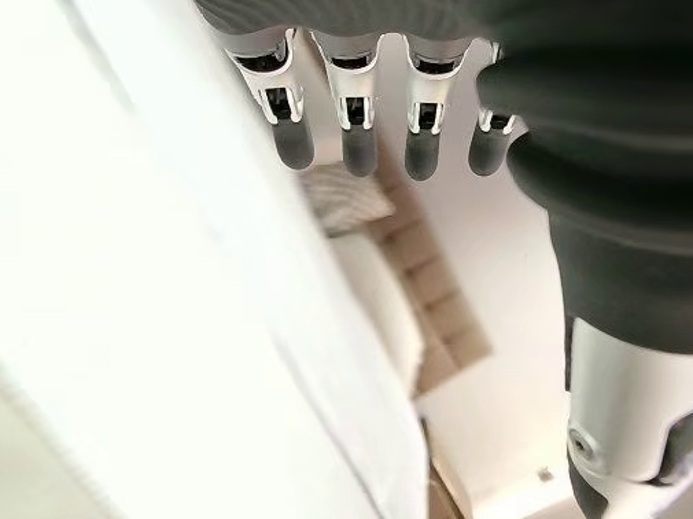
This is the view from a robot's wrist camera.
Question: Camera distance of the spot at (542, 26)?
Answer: roughly 5.6 centimeters

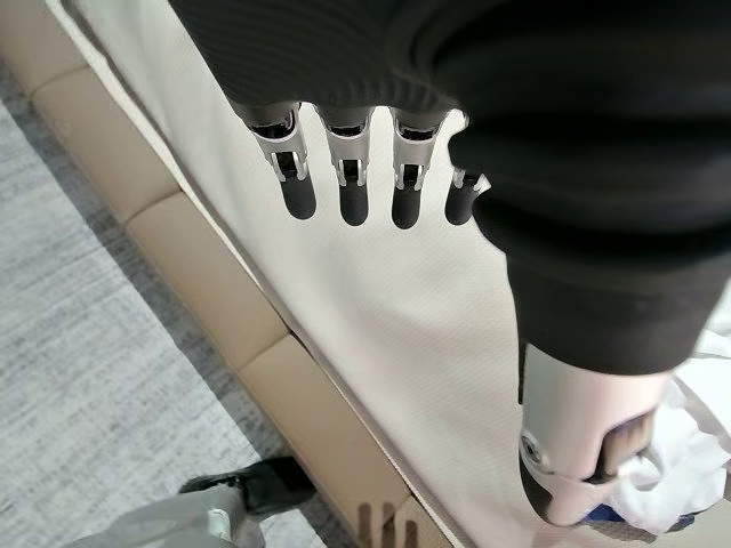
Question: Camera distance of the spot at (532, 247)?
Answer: roughly 6.4 centimeters

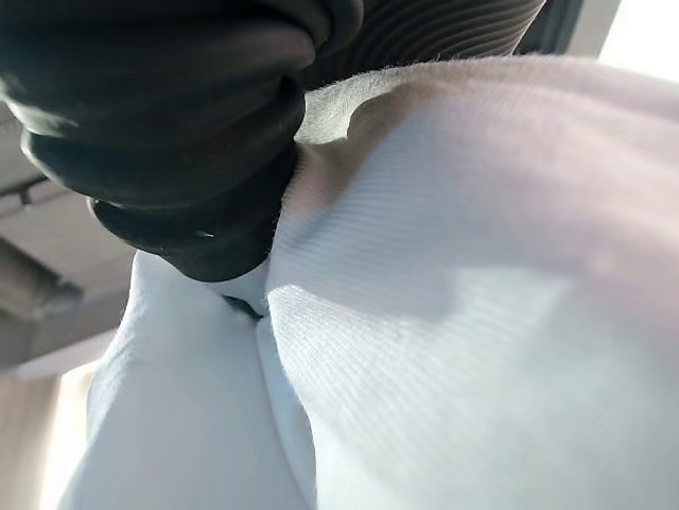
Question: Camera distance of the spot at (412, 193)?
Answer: roughly 7.7 centimeters

